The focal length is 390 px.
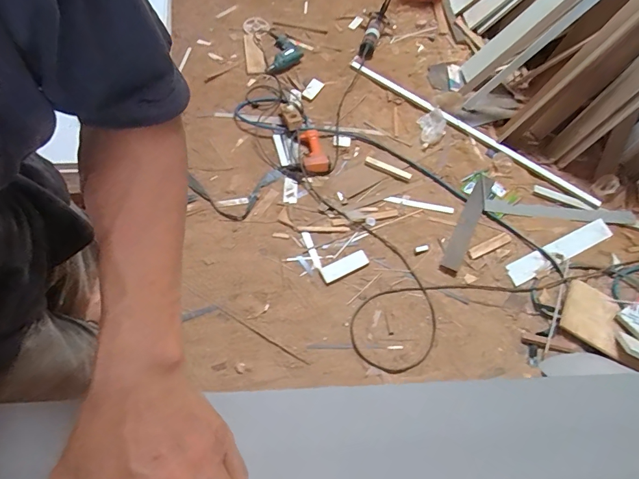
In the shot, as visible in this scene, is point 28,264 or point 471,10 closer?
point 28,264

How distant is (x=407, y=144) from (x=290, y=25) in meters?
0.837

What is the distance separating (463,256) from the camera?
4.662ft

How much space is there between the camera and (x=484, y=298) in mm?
1356

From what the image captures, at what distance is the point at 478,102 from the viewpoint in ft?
5.920

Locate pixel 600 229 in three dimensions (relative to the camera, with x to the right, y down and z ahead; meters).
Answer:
(1.100, -0.039, 1.518)

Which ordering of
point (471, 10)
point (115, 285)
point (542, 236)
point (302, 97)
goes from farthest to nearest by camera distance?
point (471, 10)
point (302, 97)
point (542, 236)
point (115, 285)

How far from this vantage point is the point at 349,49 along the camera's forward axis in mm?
1789

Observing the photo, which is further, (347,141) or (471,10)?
(471,10)

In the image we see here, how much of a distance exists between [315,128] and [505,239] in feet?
2.858

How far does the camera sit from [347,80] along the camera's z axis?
181.3 cm

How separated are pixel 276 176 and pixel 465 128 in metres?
0.854

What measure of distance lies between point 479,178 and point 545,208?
27.4 cm

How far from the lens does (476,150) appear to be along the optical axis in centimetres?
164.5

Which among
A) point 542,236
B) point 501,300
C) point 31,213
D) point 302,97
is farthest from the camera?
point 302,97

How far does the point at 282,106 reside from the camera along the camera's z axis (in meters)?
1.601

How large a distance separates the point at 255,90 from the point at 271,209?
23.51 inches

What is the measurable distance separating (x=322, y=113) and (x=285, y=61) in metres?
0.304

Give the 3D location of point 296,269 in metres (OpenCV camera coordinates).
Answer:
(-0.079, 0.101, 1.330)

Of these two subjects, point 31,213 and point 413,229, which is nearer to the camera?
point 31,213

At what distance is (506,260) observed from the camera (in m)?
1.421

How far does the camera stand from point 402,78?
1.780 meters

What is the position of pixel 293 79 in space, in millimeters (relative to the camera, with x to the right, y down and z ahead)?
(-117, -709, 1716)
